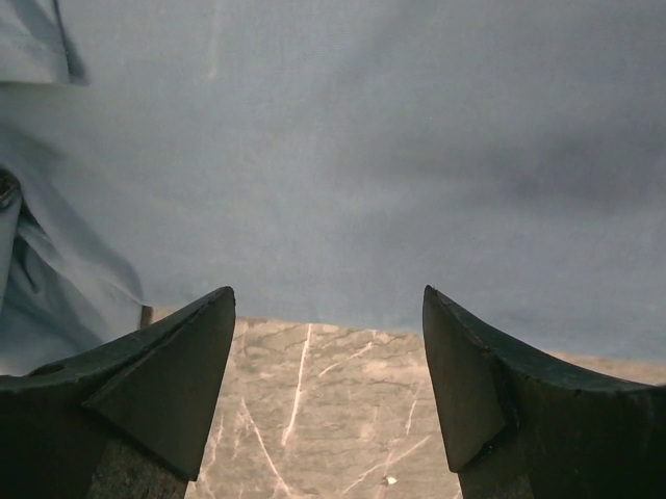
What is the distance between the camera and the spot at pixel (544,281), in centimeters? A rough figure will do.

21 cm.

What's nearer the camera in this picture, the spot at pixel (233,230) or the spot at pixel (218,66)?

The spot at pixel (218,66).

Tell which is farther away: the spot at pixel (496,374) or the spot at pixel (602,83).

The spot at pixel (602,83).

